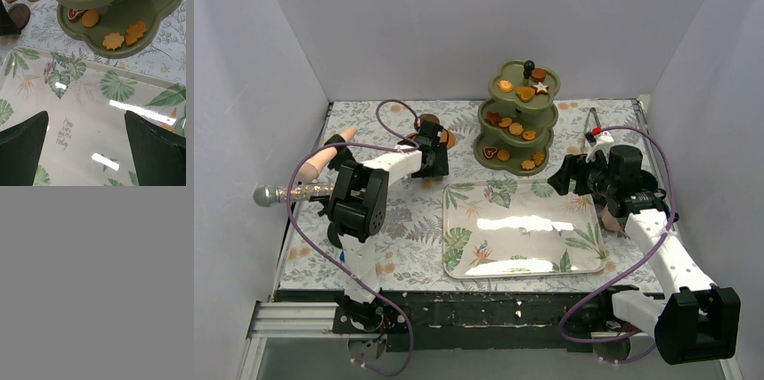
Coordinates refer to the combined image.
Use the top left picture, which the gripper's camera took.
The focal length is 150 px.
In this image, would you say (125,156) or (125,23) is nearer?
(125,156)

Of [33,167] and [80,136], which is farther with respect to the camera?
[80,136]

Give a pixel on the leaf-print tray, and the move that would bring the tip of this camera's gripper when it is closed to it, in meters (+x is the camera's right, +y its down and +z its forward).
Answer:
[91, 89], offset (0.004, -0.028, 0.172)

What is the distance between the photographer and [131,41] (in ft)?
0.99

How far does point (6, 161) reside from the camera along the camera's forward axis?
73 mm

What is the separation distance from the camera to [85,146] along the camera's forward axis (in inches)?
11.86

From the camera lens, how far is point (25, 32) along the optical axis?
416mm

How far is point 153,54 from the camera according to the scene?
302 millimetres

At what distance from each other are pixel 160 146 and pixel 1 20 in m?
0.42

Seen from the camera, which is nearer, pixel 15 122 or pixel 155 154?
pixel 155 154

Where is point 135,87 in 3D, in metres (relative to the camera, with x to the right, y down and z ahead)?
(0.081, -0.011, 0.296)

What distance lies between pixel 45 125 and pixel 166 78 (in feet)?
0.79

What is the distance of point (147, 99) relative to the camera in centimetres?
28.6

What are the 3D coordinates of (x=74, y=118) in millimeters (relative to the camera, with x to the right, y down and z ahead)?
(-40, 54, 320)

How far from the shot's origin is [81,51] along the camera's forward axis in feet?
1.15

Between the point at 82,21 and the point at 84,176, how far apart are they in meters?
0.33

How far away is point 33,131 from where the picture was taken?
0.11m

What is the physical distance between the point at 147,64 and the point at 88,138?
18.7 cm
